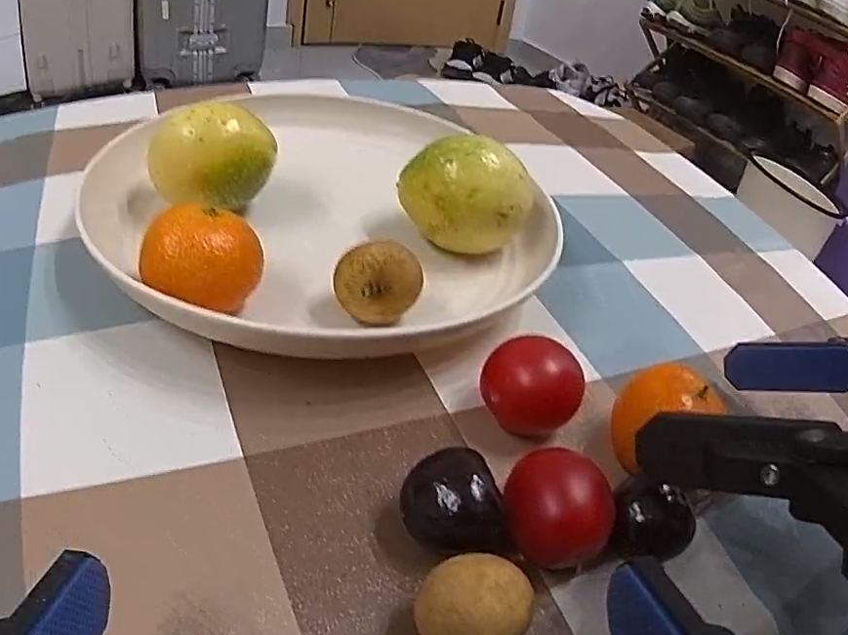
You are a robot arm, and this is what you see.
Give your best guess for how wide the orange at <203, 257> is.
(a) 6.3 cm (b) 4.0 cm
b
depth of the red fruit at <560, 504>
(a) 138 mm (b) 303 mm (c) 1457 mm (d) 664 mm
a
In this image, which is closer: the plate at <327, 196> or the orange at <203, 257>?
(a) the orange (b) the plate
a
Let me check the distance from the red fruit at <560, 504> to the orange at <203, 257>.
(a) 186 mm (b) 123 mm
b
